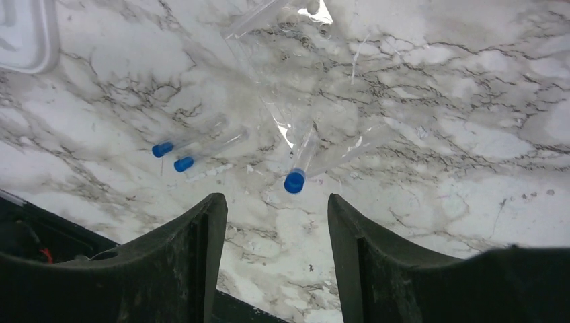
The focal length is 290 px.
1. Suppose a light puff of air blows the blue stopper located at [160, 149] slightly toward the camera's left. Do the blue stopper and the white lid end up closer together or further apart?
closer together
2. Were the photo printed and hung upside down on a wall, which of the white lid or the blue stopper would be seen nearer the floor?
the white lid
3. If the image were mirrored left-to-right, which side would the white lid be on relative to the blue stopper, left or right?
right
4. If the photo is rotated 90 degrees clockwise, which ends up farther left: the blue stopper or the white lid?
the blue stopper
